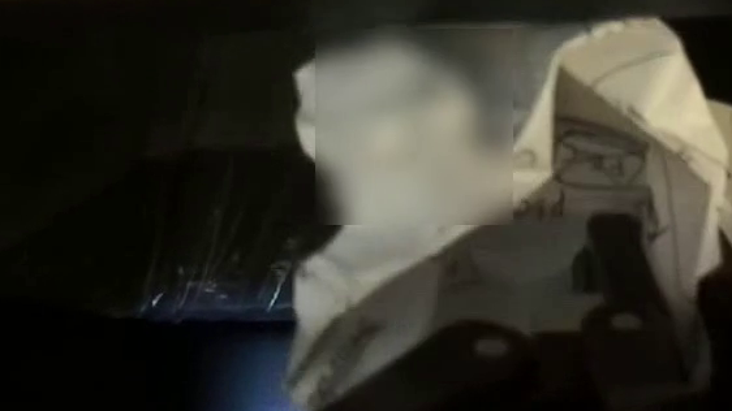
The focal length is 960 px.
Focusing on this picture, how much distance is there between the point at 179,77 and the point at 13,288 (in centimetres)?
13.6

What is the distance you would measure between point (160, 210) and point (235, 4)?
0.382 metres

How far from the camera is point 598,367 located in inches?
4.54

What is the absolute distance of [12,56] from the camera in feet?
1.161

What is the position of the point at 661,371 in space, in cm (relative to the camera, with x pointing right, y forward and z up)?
(3.5, 11.1, -2.0)

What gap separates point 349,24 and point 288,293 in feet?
1.261

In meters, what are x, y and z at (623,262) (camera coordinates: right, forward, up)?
(0.040, 0.145, -0.009)

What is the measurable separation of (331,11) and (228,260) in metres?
0.389

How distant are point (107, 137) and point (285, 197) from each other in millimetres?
102

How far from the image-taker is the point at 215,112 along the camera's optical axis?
1.695ft

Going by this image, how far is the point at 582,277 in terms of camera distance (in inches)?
6.30

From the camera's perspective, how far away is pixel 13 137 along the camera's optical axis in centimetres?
37.0

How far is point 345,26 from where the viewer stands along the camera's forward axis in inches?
5.12

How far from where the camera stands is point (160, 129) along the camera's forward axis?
498 mm

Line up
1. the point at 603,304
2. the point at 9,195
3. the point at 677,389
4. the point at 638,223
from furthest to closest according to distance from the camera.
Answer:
the point at 9,195 > the point at 638,223 > the point at 603,304 > the point at 677,389

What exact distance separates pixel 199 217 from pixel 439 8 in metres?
0.394

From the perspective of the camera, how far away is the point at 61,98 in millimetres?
397

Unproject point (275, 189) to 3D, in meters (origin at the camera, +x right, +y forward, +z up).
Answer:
(-0.046, 0.509, 0.009)

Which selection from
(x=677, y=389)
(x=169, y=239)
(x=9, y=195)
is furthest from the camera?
(x=169, y=239)

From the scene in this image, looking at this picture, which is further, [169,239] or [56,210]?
[169,239]

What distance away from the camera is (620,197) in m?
0.159

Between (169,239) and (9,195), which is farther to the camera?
(169,239)
